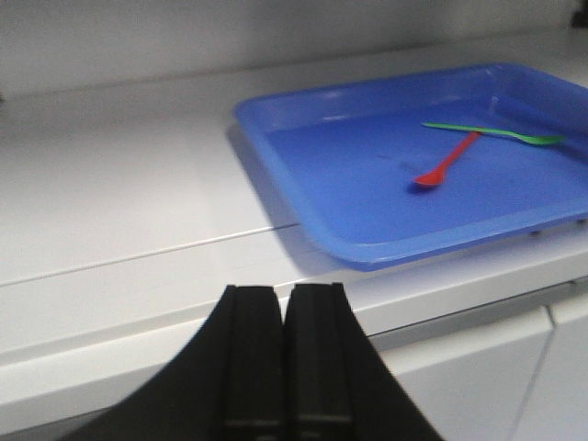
Prompt: If I'm looking through this camera, how far away is the spot at 460,135?
(A) 42.4 centimetres (B) 86.4 centimetres (C) 60.6 centimetres
Response: A

Prompt: How far from the camera would you say the spot at 137,50 is?
(A) 56.6 centimetres (B) 30.9 centimetres (C) 9.3 centimetres (D) 16.9 centimetres
Response: A

Prompt: Checking: how far is the spot at 19,111 from my camera right now?
(A) 24.5 centimetres (B) 5.5 centimetres (C) 51.6 centimetres (D) 11.6 centimetres
Response: C

Prompt: Work out how far the spot at 19,111 is from the spot at 460,135.
(A) 47.5 centimetres (B) 24.7 centimetres
Response: A

Prompt: From the camera's point of view, is the spot at 508,162 more than 30 centimetres away?
(A) No (B) Yes
Response: B

Prompt: Range to the spot at 145,364?
(A) 12.2 centimetres (B) 23.2 centimetres
Response: B

Prompt: what depth is the spot at 201,162 at
(A) 22.5 centimetres (B) 39.9 centimetres
Response: B

